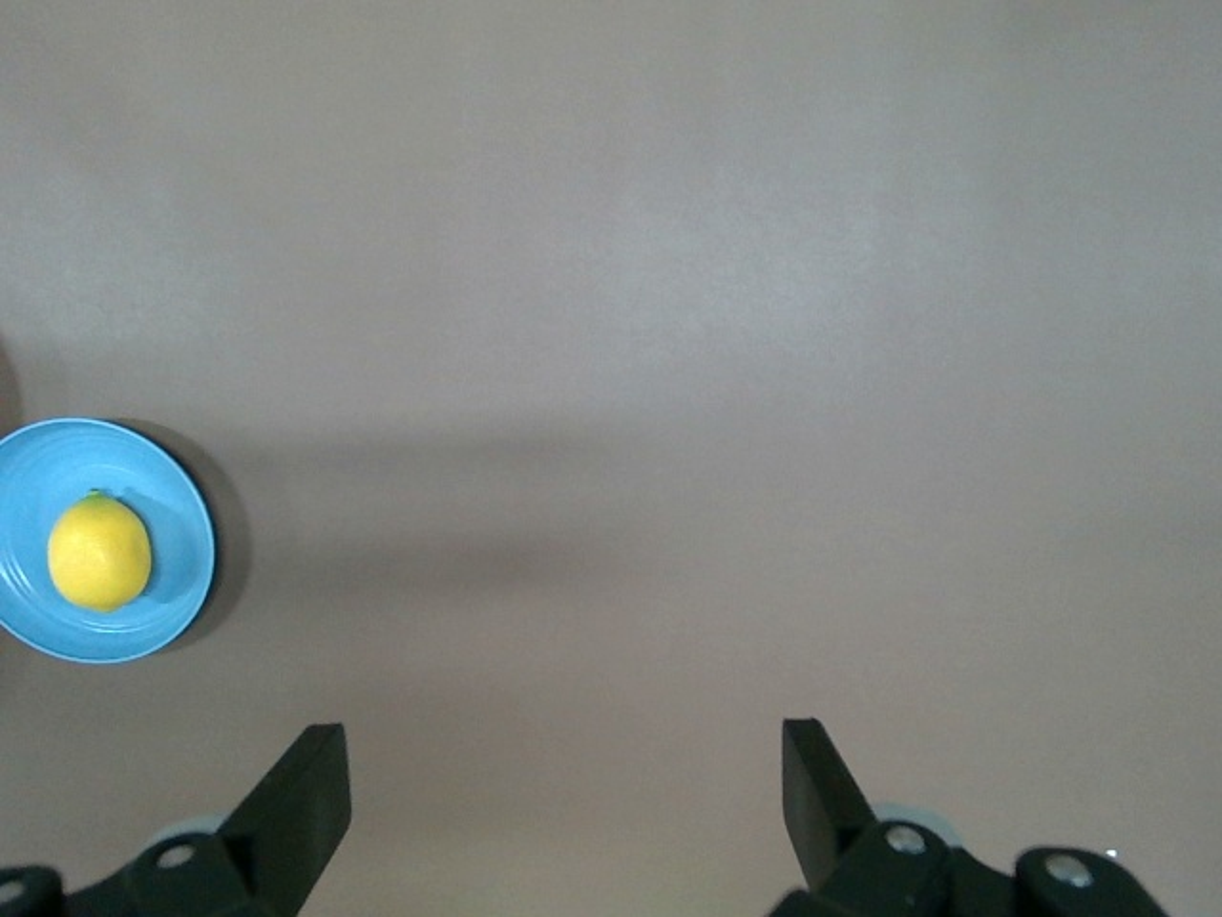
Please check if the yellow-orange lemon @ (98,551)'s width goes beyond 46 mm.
yes
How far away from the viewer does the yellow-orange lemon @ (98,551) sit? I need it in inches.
approximately 21.3 in
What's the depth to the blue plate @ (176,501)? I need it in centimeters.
approximately 57.8 cm
